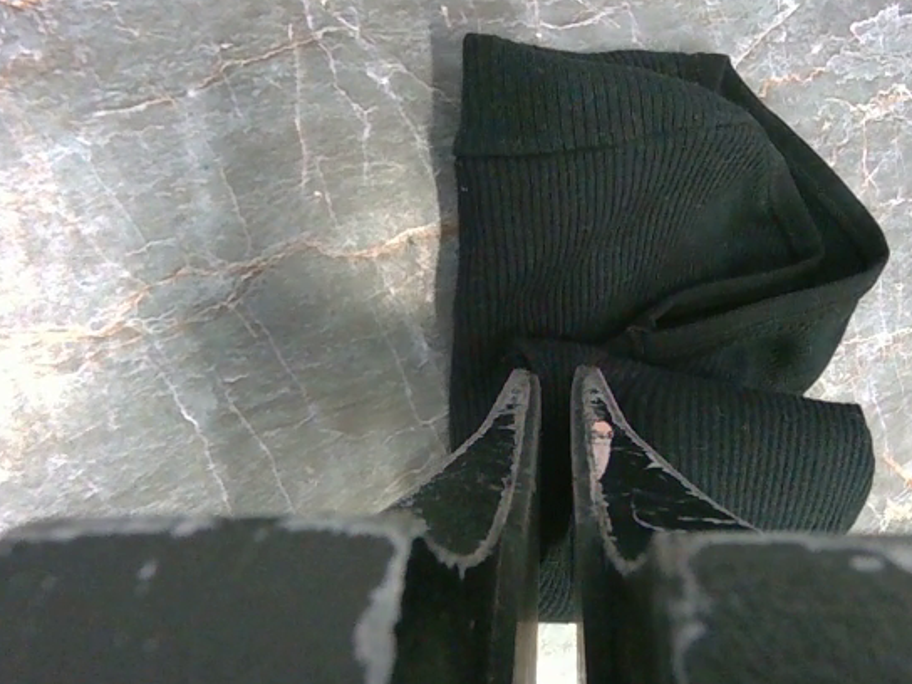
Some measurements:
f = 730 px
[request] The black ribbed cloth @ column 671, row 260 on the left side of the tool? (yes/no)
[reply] No
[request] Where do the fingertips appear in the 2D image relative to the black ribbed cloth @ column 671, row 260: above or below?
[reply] The fingertips appear below the black ribbed cloth @ column 671, row 260 in the 2D image.
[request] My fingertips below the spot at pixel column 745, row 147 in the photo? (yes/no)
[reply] Yes.
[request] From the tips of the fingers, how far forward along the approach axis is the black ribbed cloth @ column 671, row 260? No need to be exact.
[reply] Only counting the approach direction, the black ribbed cloth @ column 671, row 260 is forward of the fingertip plane by 28 mm.
